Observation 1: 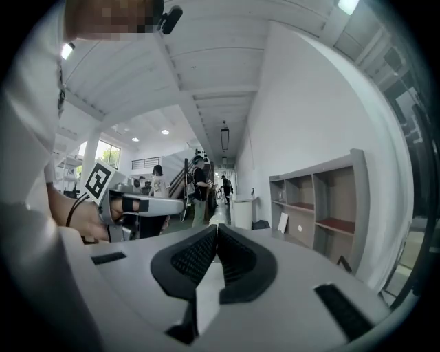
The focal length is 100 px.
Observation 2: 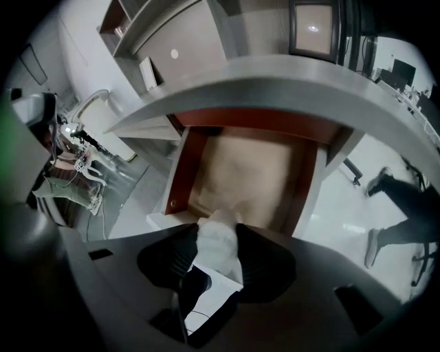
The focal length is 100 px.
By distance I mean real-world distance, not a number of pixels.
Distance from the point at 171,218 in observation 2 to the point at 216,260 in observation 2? 0.4 feet
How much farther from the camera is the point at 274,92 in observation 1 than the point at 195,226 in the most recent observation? 2.9 feet
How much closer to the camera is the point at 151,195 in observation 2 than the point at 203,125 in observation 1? 6.1 feet
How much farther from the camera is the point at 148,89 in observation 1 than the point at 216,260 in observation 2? 4.0 feet
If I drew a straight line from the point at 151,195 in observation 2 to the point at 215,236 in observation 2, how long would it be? 3.2 feet
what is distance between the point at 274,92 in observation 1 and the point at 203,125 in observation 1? 6.8 feet
